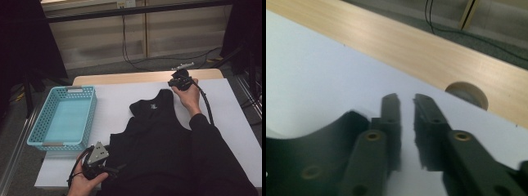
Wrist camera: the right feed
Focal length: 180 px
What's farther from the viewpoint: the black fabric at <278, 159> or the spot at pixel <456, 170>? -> The black fabric at <278, 159>, I'd say.
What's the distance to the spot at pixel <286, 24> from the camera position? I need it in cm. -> It's roughly 22.9 centimetres from the lens.
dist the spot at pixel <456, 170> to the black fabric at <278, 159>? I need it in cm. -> ~12.4 centimetres
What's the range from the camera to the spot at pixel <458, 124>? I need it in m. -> Estimated at 0.166 metres.
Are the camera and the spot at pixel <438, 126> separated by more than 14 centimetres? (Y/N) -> N
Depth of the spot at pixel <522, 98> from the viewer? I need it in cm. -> Approximately 21.3 centimetres.
